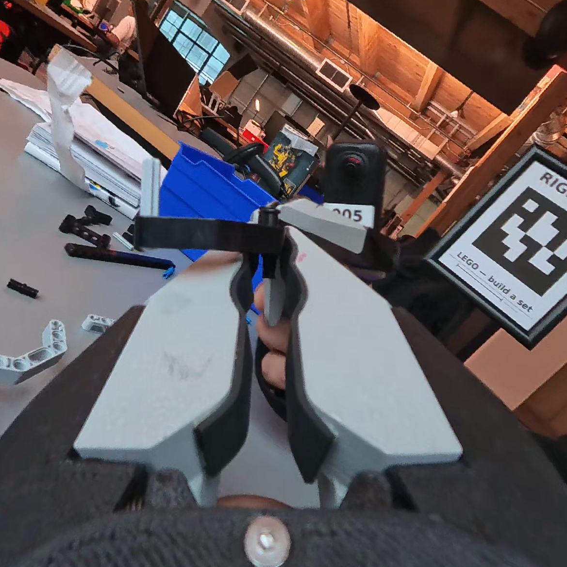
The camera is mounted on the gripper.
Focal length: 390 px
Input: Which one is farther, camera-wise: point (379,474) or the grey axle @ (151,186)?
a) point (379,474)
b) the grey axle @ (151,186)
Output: b) the grey axle @ (151,186)
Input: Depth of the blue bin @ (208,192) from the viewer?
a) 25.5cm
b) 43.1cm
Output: b) 43.1cm
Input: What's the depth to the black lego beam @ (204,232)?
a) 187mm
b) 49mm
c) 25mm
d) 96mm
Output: d) 96mm
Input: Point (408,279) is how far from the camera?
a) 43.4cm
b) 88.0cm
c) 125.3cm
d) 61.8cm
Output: c) 125.3cm
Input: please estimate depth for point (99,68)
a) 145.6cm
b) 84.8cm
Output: b) 84.8cm
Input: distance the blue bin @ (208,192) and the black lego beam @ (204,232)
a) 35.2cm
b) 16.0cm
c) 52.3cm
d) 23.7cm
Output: a) 35.2cm
